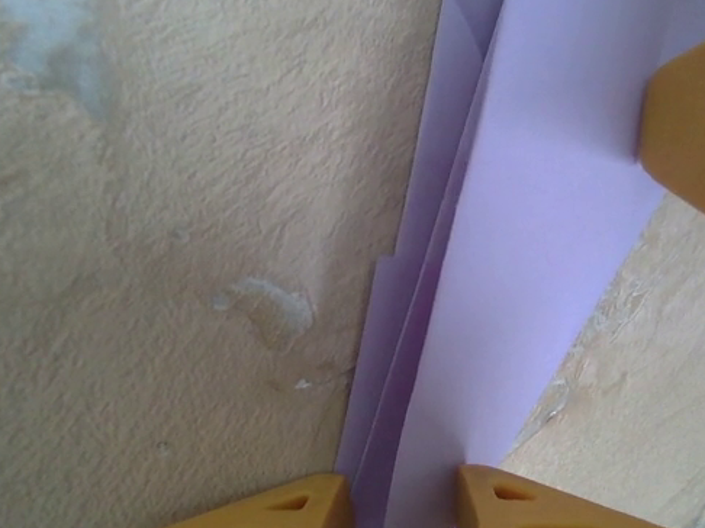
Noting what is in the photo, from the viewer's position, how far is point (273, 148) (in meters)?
0.074

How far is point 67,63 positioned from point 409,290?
0.053 meters

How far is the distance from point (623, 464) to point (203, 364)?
113mm

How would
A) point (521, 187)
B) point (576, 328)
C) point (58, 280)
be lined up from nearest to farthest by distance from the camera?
point (58, 280) → point (521, 187) → point (576, 328)

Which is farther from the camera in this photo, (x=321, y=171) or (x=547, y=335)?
(x=547, y=335)

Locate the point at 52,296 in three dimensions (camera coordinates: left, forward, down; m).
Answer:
(0.034, 0.065, 0.004)

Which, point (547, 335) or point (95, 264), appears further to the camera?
point (547, 335)

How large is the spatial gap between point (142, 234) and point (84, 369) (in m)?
0.017

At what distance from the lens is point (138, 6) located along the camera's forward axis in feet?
0.209

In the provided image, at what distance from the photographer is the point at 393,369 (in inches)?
3.48

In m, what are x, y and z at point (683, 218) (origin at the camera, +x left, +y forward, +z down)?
(-0.076, 0.125, -0.011)

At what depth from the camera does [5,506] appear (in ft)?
0.222

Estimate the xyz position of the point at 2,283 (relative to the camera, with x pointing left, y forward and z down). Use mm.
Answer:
(38, 63, 2)

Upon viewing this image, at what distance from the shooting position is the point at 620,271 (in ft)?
0.384

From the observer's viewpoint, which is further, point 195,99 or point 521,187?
point 521,187

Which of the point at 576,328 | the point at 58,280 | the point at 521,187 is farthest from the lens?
the point at 576,328

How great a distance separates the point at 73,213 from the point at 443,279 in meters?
0.051

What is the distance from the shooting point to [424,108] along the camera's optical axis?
8.4 centimetres

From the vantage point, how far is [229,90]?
7.0cm

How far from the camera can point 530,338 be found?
3.94 inches

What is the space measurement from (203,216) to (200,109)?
0.042ft

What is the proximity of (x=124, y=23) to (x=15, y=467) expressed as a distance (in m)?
0.052

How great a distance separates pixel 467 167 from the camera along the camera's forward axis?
8.5 cm
